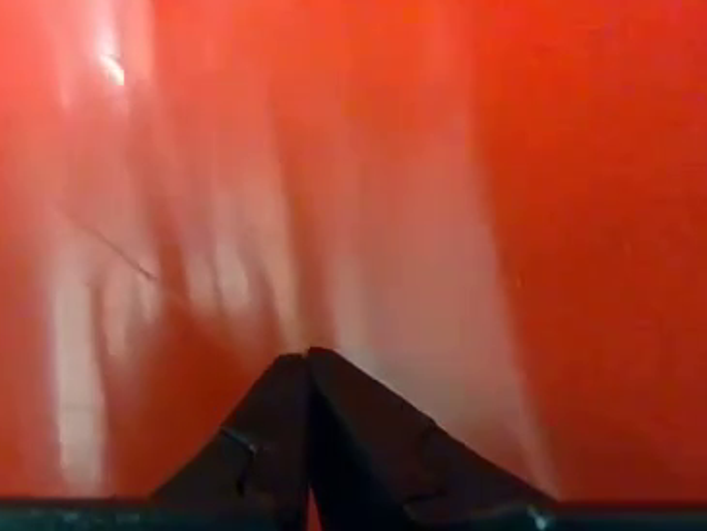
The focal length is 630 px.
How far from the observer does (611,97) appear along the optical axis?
14.5cm

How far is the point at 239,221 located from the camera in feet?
0.403

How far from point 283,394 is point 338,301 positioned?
0.043 metres

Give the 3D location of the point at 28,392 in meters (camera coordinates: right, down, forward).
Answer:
(-0.060, 0.024, 0.108)

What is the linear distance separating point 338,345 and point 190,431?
0.105ft

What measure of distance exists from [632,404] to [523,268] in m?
0.033

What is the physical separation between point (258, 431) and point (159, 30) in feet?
0.306

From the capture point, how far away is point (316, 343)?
0.396ft

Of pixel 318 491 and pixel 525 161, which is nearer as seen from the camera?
pixel 318 491

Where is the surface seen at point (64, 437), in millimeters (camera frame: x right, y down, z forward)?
(-53, 32, 108)

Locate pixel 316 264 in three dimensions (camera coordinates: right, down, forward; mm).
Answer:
(-8, 0, 124)

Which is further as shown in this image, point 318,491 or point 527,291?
point 527,291

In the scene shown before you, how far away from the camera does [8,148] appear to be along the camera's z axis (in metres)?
0.117

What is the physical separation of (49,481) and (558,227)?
4.37 inches

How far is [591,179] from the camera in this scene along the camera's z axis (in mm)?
140

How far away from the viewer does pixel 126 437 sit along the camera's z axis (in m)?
0.110

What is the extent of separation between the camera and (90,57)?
0.123 meters

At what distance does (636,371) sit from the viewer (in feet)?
0.435

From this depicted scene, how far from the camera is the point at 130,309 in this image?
4.53 inches

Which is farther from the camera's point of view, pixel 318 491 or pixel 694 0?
pixel 694 0

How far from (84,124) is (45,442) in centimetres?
6.3
